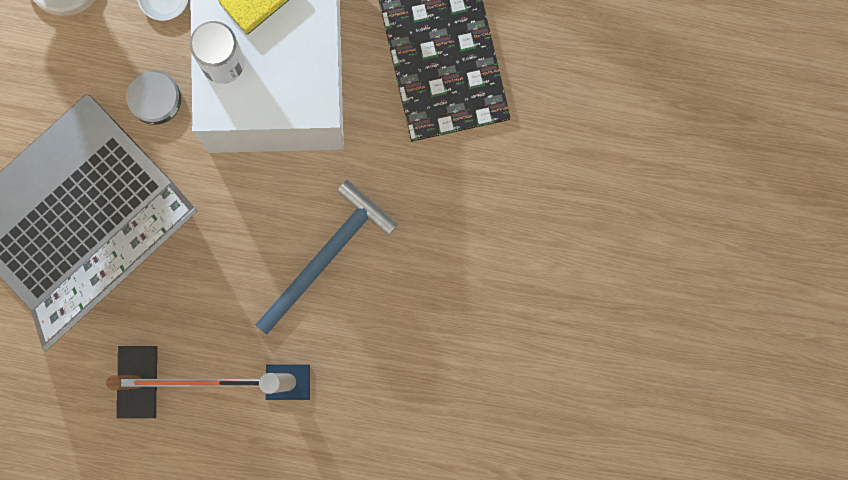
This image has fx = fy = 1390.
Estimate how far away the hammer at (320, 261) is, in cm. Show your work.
Real span ~ 27.2 cm
Edge pixels: (261, 330), (372, 201)
Span in pixels = sqrt((372 - 261)**2 + (330 - 201)**2) = 170 px
Distance = focal length * real span / span in pixels = 1390 * 27.2 / 170 = 222.4 cm
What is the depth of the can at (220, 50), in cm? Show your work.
Real span ~ 6.3 cm
Edge pixels: (197, 62), (237, 42)
Span in pixels = sqrt((237 - 197)**2 + (62 - 42)**2) = 45 px
Distance = focal length * real span / span in pixels = 1390 * 6.3 / 45 = 194.6 cm
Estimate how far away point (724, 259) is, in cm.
227.6
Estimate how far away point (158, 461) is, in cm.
221.8
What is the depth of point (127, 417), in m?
2.209
